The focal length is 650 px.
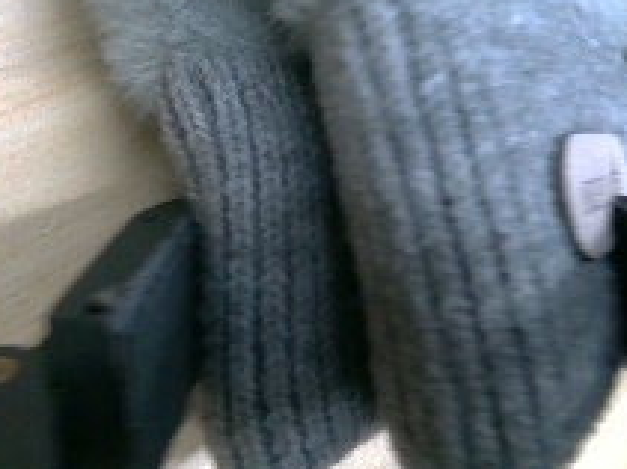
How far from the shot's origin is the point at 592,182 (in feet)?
0.277

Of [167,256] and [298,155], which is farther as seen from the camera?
[298,155]

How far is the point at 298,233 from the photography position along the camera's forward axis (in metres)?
0.096

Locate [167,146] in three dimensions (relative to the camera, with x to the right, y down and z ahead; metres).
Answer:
(-0.025, -0.015, 0.113)

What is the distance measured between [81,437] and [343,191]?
44 mm

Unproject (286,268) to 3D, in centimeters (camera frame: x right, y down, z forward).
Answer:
(-0.4, 0.5, 9.3)

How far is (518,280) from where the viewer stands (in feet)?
0.298

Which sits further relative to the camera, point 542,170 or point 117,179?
point 117,179

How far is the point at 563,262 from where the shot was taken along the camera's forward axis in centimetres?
8.2

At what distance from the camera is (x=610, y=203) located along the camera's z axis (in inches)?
3.40

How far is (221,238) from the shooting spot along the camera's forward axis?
0.089m

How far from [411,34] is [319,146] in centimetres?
2.2

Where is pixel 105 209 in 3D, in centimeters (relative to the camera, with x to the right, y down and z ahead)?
(-3.3, -0.4, 10.6)

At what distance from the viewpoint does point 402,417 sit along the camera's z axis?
0.297 feet

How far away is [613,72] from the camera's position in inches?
3.61

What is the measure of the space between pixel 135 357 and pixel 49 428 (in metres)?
0.012

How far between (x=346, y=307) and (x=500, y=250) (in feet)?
0.076

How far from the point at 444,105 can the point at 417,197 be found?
0.55 inches

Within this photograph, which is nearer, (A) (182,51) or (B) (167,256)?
(B) (167,256)

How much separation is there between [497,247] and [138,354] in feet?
0.166

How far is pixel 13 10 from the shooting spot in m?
0.102
